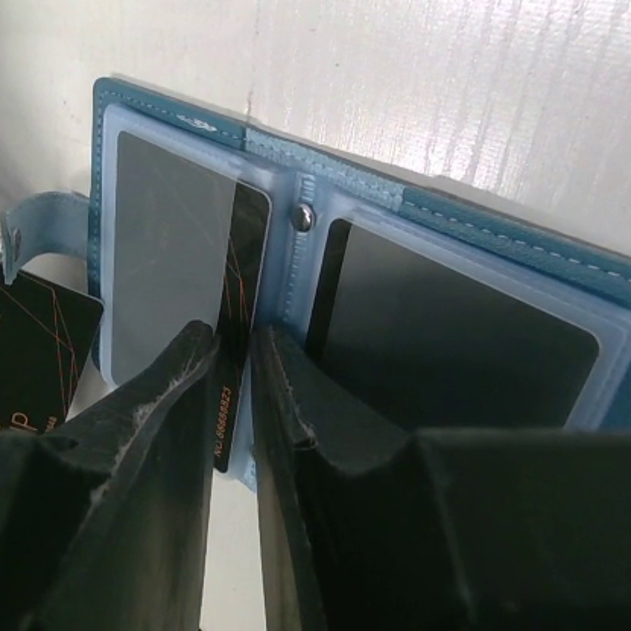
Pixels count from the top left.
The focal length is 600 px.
(1) A robot computes the horizontal offset from the dark card at pixel (447, 327) to the black credit card at pixel (247, 282) in image pixels, with x increasing rightward. Is that offset positive or negative?
Solution: Negative.
(2) If arms enter from the left and right edges of the photo and the nearer arm always does the grasp, should the left arm take the dark card at pixel (447, 327)?
Solution: No.
